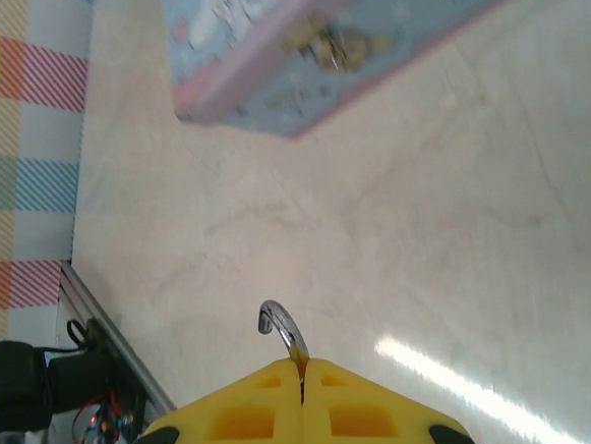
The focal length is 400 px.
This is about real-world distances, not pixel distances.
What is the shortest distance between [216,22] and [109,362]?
0.43 m

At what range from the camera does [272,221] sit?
0.27 metres

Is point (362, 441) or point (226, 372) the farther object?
point (226, 372)

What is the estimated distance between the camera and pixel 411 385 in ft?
0.60

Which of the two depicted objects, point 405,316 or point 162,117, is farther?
point 162,117

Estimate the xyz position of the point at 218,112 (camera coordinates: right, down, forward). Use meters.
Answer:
(-0.037, -0.053, 0.194)

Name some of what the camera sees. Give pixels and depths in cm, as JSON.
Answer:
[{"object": "silvery curved hook", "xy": [276, 319], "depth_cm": 10.5}, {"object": "key", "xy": [298, 357], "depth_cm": 9.0}]

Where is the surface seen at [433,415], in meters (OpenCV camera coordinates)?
(0.023, 0.033, 0.066)

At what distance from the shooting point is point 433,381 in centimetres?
17.6

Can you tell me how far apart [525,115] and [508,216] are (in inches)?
1.53

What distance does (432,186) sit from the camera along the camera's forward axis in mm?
181

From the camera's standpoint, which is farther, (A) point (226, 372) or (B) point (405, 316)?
(A) point (226, 372)

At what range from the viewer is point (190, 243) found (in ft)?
1.15

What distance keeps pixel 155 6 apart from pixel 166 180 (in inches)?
7.53

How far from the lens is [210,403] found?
0.07 m

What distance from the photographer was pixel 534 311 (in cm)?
14.8

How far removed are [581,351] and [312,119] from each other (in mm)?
165

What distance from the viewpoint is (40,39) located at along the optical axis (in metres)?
0.62
